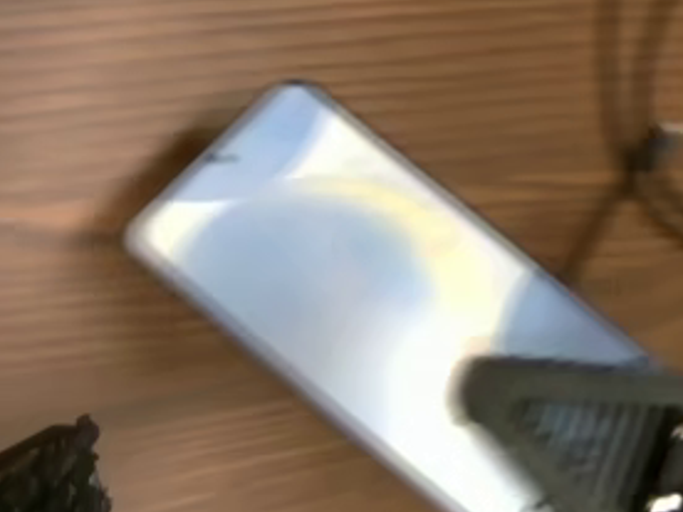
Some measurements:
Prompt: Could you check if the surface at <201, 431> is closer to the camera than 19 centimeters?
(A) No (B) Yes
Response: (A) No

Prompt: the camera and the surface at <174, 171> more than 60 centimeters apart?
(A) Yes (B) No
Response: (B) No

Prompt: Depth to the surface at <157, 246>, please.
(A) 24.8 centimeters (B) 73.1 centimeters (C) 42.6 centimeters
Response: (A) 24.8 centimeters

